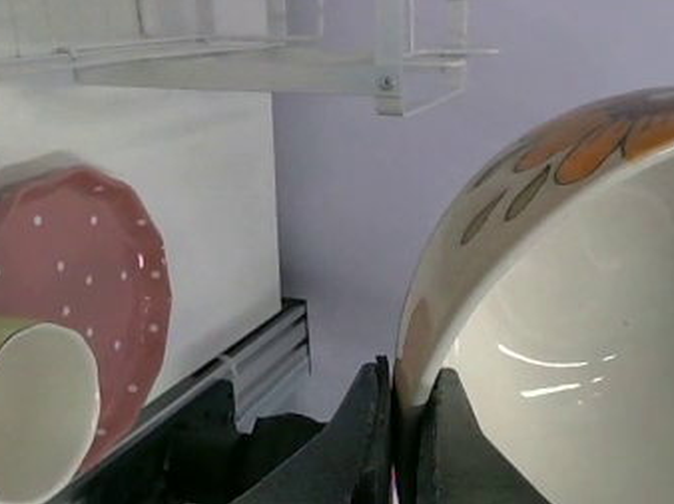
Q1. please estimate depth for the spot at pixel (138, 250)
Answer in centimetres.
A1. 59.5cm

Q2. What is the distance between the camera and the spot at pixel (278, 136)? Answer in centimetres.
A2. 87.1cm

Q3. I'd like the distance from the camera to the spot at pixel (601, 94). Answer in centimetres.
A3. 74.3cm

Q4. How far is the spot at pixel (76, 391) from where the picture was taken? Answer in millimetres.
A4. 394mm

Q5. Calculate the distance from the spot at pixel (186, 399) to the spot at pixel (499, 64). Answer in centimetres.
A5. 43.5cm

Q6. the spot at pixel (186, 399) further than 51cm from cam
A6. yes

